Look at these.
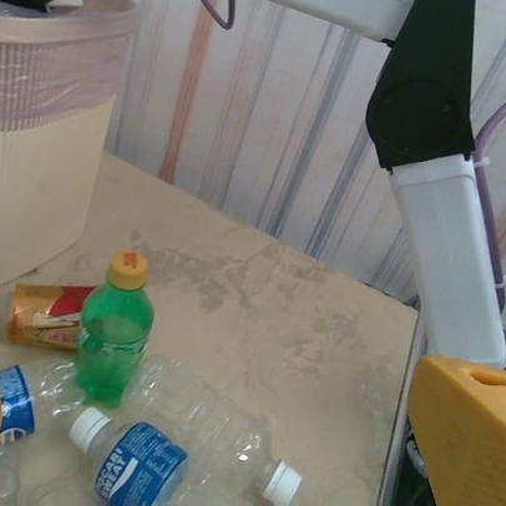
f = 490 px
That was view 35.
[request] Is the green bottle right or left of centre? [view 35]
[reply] Left.
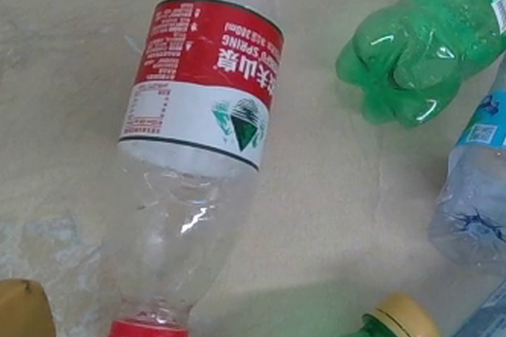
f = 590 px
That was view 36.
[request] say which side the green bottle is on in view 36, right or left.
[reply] Right.
